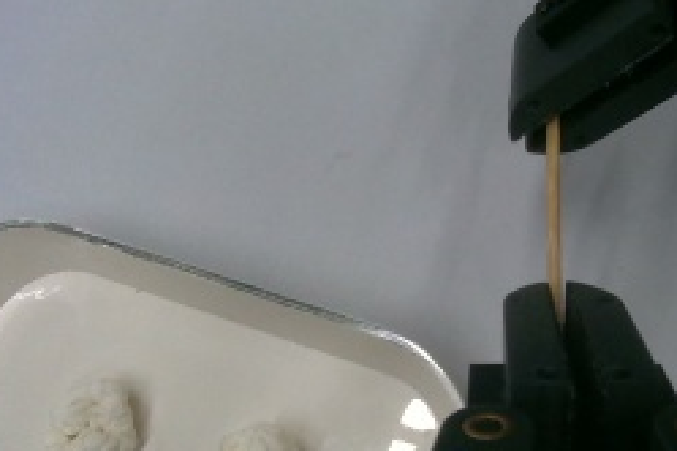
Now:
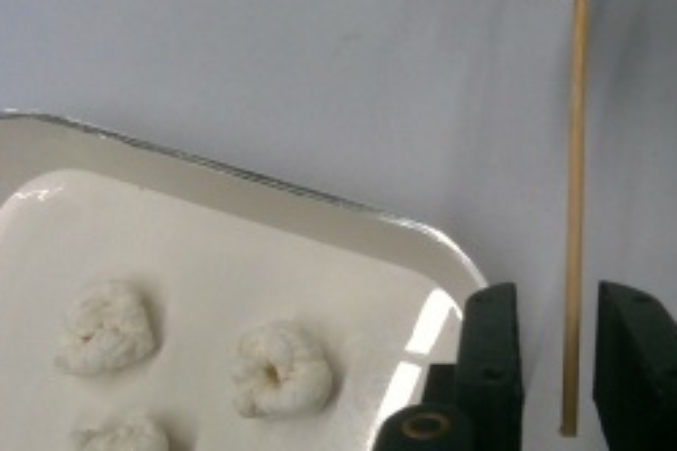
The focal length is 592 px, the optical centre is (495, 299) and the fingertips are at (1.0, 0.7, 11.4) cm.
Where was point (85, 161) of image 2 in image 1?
[87, 265]
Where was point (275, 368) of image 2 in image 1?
out of view
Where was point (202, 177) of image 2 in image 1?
[197, 286]
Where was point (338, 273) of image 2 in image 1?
[319, 377]
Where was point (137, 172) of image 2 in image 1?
[135, 277]
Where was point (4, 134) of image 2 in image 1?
[13, 241]
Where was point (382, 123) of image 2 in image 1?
[366, 237]
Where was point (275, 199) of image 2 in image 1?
[264, 309]
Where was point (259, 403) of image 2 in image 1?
out of view
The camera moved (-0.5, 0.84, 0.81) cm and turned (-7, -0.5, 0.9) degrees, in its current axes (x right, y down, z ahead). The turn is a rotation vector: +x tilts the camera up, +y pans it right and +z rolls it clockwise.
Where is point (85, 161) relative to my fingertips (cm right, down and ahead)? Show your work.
In image 1: (87, 265)
Lens distortion: small
Corrected for the turn = (87, 265) rotated by (7, 0.5, -0.9) degrees = (88, 198)
Parallax in y = 198 − 161 = 37 px
Pixels from centre = 198 − 299 = -101 px
Depth = (focal length × move down − pixels from centre × move ahead) ÷ parallax = (592 × 0.84 − (-101) × 0.81) ÷ 37 = (497.28 − (-81.81)) ÷ 37 = 579.09 ÷ 37 = 15.7 cm
Right of the camera = (x − centre x) × depth ÷ focal length = (85 − 495) × 15.7 ÷ 592 = -10.9 cm
Down from the camera = (y − centre y) × depth ÷ focal length = (161 − 299) × 15.7 ÷ 592 = -3.7 cm
From the fingertips = (right, down, depth) − fingertips = (-10.9, -3.7, 15.7) − (1.0, 0.7, 11.4) = (-11.9, -4.4, 4.3) cm
If I closed now, would that point be between the fingertips? no
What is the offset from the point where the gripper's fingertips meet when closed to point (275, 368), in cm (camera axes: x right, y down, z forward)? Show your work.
In image 1: out of view, so can't triangulate
Depth by eye ≈ 13.3 cm
Right of the camera = (x − centre x) × depth ÷ focal length = (275 − 495) × 13.3 ÷ 592 = -4.9 cm
Down from the camera = (y − centre y) × depth ÷ focal length = (368 − 299) × 13.3 ÷ 592 = 1.6 cm
From the fingertips = (right, down, depth) − fingertips = (-4.9, 1.6, 13.3) − (1.0, 0.7, 11.4) = (-5.9, 0.9, 1.9) cm
If I closed now, would that point be between the fingertips? no
